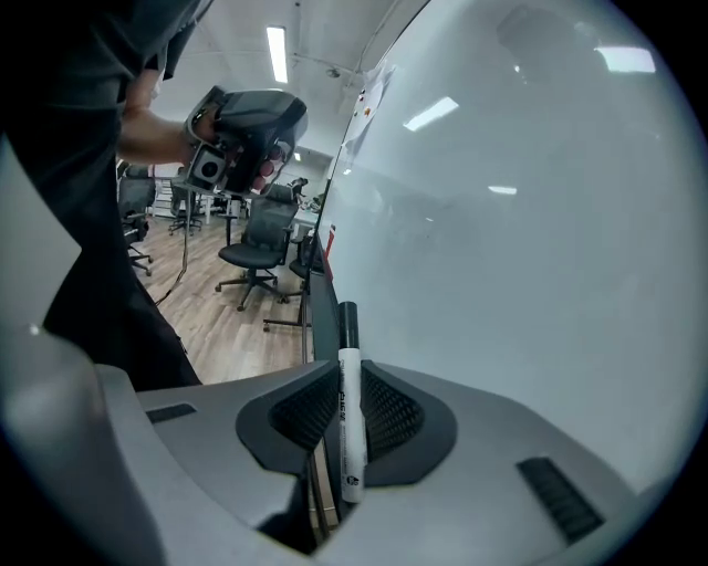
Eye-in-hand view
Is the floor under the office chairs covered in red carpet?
No, it's light wood-look flooring.

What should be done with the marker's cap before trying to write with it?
Pull the cap off first.

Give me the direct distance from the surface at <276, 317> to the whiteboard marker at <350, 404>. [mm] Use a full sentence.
The segment joining the surface at <276, 317> and the whiteboard marker at <350, 404> has a length of 1542 millimeters.

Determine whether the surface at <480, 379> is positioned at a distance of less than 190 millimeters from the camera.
yes

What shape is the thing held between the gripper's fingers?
A long, thin cylinder.

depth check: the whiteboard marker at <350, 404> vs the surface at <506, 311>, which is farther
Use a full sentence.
For the whiteboard marker at <350, 404> versus the surface at <506, 311>, the deeper object is the whiteboard marker at <350, 404>.

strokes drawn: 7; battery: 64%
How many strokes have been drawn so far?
7 strokes

